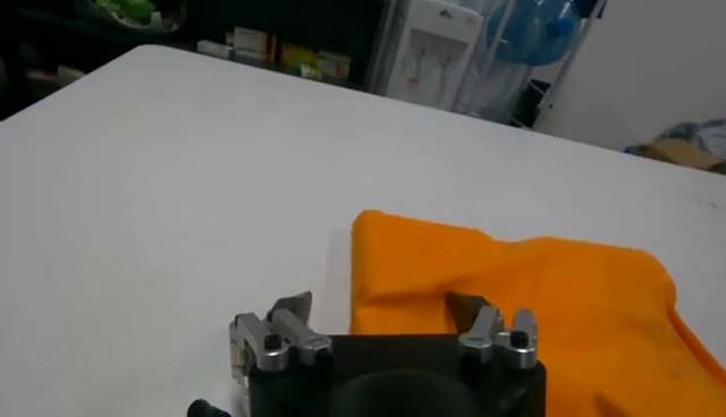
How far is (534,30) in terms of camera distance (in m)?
1.403

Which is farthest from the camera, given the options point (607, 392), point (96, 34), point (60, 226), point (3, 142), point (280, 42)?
point (280, 42)

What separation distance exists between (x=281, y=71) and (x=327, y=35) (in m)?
0.301

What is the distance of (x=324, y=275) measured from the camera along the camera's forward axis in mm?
249

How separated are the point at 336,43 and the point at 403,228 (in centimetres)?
166.7

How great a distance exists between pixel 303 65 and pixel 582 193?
4.700 feet

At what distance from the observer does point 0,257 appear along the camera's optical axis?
7.88 inches

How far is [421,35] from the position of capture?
4.644 feet

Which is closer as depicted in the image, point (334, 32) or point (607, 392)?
point (607, 392)

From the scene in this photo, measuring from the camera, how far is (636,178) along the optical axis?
1.886ft

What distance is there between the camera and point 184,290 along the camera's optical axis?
0.213 metres

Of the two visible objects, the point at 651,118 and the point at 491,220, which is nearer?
the point at 491,220

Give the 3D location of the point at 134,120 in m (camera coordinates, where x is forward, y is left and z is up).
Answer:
(0.345, 0.216, 0.085)

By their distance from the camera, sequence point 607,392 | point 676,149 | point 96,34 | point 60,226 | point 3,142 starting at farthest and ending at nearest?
point 676,149 → point 96,34 → point 3,142 → point 60,226 → point 607,392

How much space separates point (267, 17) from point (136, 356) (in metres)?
1.783

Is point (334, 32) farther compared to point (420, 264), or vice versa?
point (334, 32)

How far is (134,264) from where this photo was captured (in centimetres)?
21.8

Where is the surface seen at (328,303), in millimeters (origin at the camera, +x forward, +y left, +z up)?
(232, 24, -56)

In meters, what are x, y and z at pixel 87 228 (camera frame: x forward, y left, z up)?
(0.231, 0.174, -0.010)

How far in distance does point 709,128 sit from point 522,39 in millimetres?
1422

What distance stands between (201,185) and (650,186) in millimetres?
623

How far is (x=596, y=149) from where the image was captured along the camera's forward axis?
25.50 inches

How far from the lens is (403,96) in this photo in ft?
5.161
